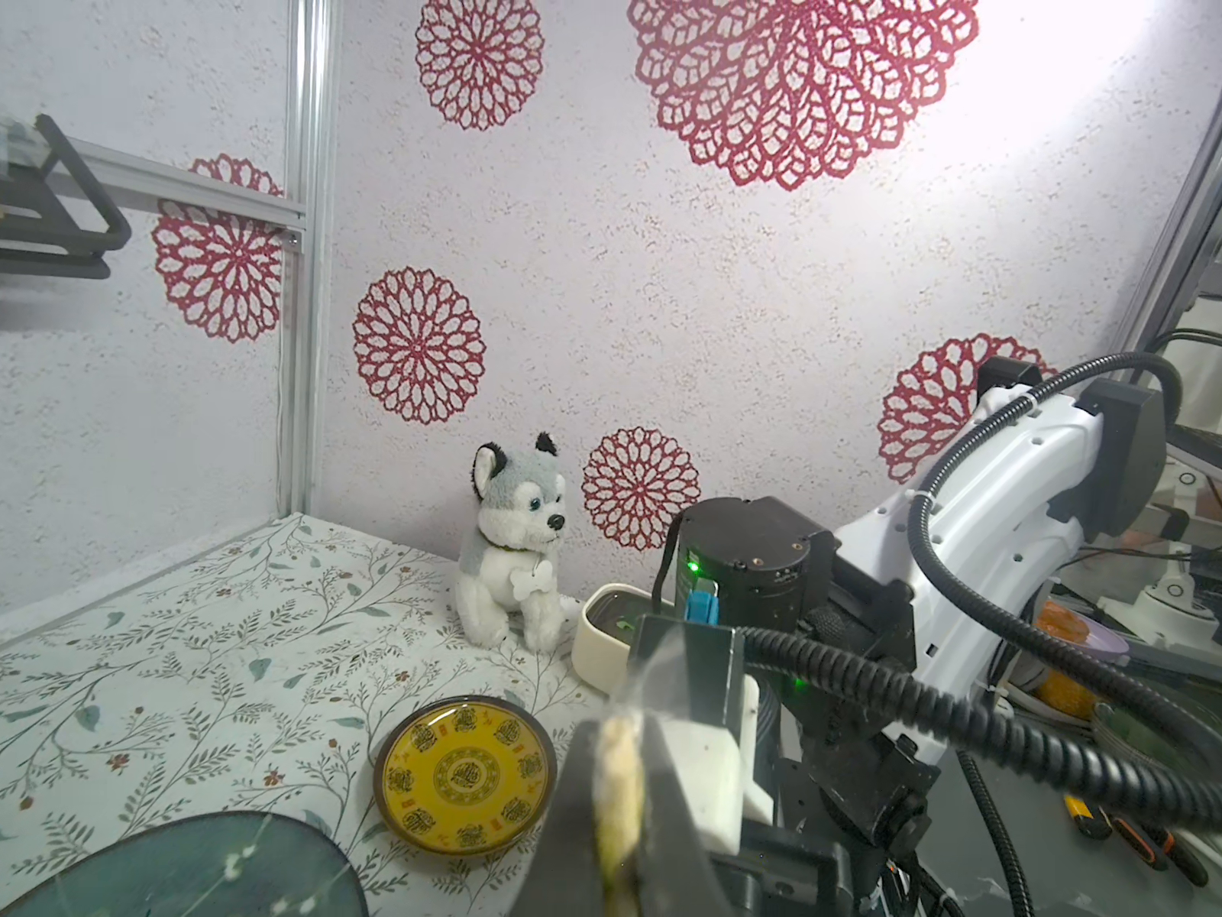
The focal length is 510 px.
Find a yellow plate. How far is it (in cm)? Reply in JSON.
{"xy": [468, 762], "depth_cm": 46.2}
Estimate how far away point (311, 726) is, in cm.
46.5
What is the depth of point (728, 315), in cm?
66.0
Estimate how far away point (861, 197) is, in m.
0.603
